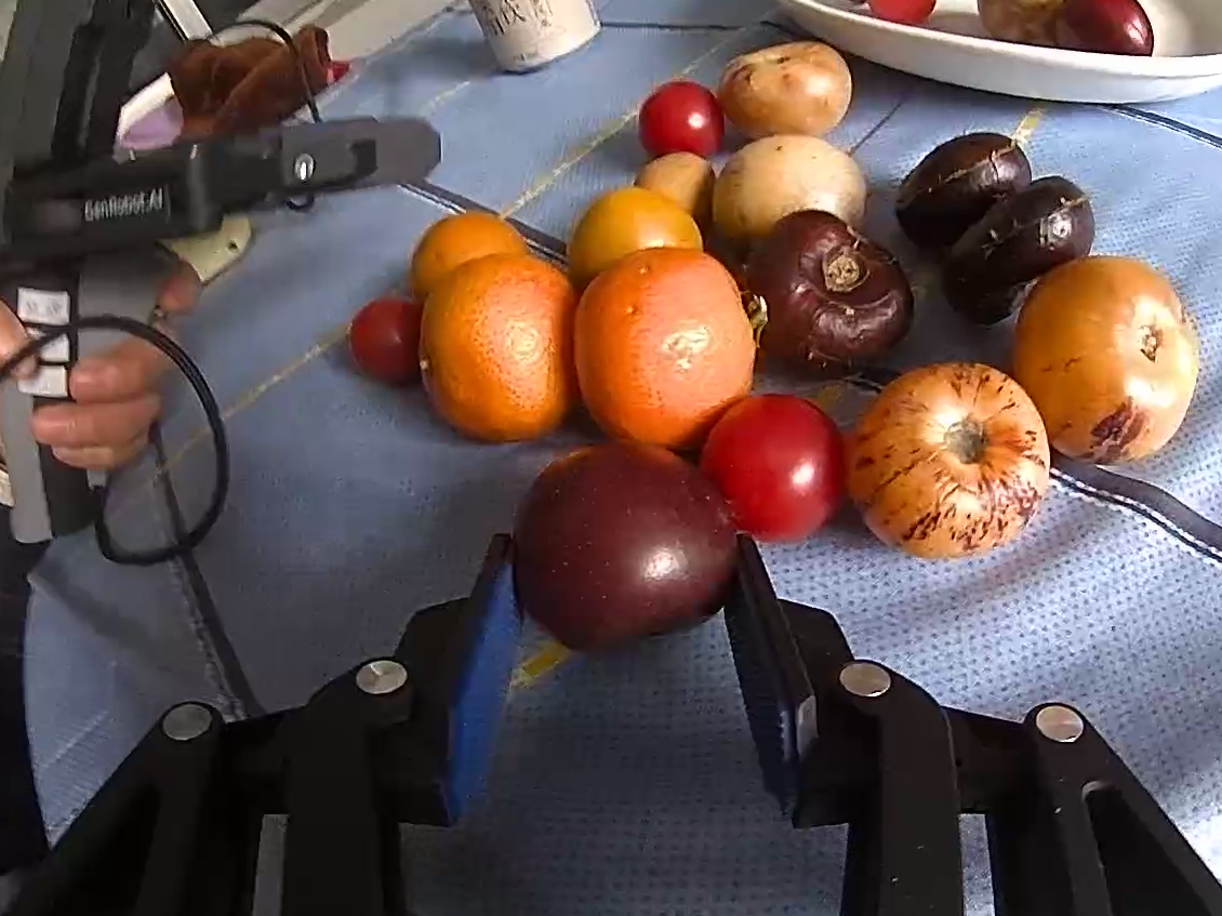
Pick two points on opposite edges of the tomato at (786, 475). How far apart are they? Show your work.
Physical size ≈ 2.9 cm
Edges: (740, 400), (819, 529)
Size in pixels = sqrt((819 - 740)^2 + (529 - 400)^2) = 151 px
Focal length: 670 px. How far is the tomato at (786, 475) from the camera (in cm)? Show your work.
Depth = focal length * physical size / size in pixels = 670 * 2.9 / 151 = 12.9 cm
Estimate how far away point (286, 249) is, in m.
0.308
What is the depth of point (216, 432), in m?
0.207
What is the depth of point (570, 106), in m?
0.301
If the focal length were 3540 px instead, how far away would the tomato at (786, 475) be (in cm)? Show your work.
Depth = focal length * physical size / size in pixels = 3540 * 2.9 / 151 = 68.0 cm
